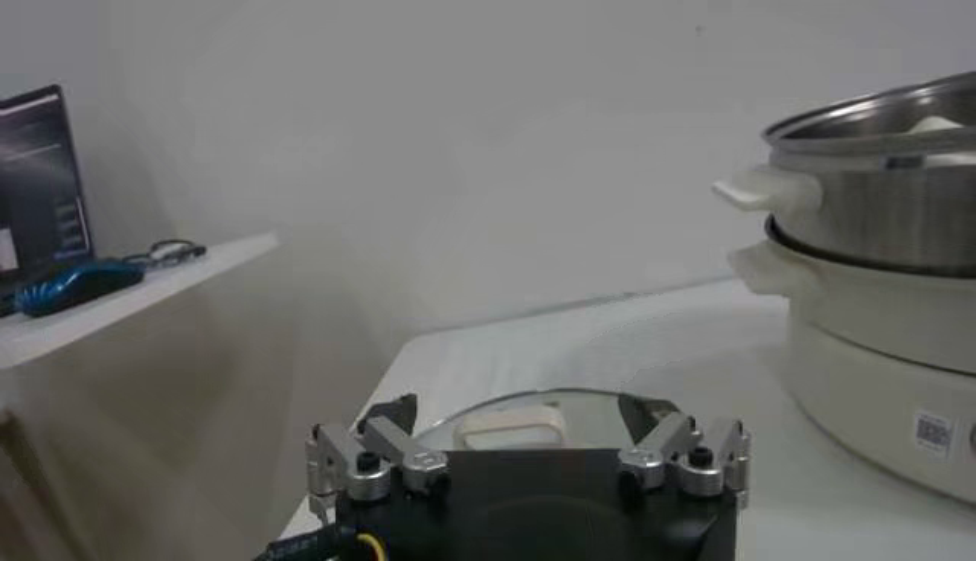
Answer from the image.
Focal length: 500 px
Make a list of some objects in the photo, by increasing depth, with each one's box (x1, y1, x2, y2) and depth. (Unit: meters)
stainless steel steamer pot: [714, 73, 976, 277], 0.256 m
white electric cooker: [714, 73, 976, 503], 0.267 m
blue computer mouse: [14, 259, 145, 317], 0.432 m
black laptop: [0, 85, 93, 300], 0.679 m

